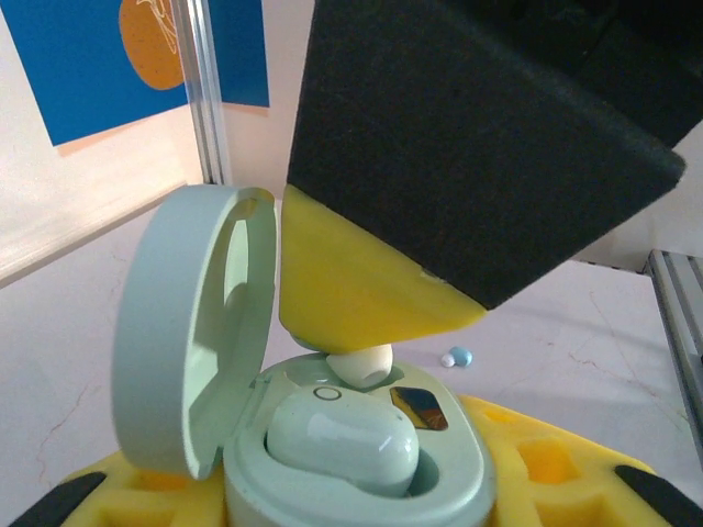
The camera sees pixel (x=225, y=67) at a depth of 0.718 m.
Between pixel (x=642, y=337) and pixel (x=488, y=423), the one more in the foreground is pixel (x=488, y=423).
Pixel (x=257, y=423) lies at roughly 0.063 m from the camera.
